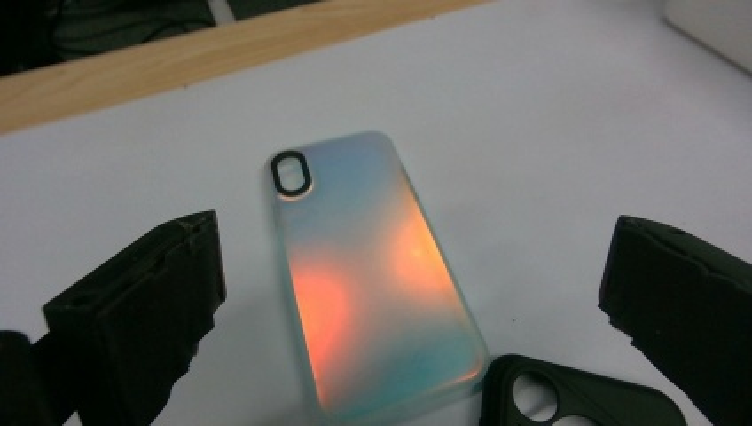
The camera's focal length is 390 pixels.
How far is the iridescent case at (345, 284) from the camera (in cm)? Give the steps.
Physical size ≈ 7.9 cm
Edge pixels: (286, 299), (444, 260)
Apparent size = √((444 − 286)² + (299 − 260)²) = 163 px
Depth = focal length × physical size ÷ apparent size = 390 × 7.9 ÷ 163 = 18.9 cm
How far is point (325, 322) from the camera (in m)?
0.173
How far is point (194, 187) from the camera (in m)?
0.214
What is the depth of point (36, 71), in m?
0.294
